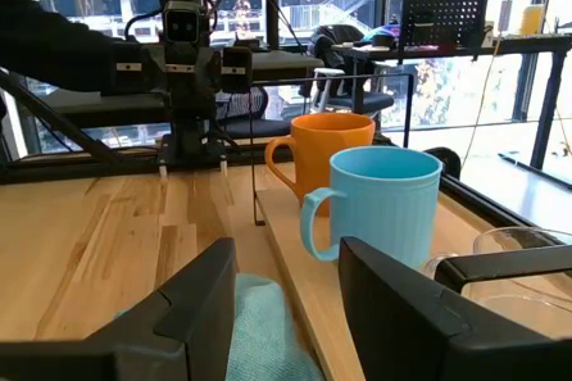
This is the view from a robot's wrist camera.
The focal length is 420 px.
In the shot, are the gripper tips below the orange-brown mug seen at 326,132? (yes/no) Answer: yes
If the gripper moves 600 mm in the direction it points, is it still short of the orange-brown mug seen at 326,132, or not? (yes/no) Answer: no
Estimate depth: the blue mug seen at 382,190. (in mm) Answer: 295 mm
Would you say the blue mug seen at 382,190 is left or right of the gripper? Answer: right
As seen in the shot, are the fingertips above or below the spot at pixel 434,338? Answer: above
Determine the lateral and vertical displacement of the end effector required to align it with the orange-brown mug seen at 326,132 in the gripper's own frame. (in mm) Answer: 65 mm right and 48 mm down
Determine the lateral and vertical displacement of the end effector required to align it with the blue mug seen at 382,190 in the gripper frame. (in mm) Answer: 81 mm right and 54 mm down
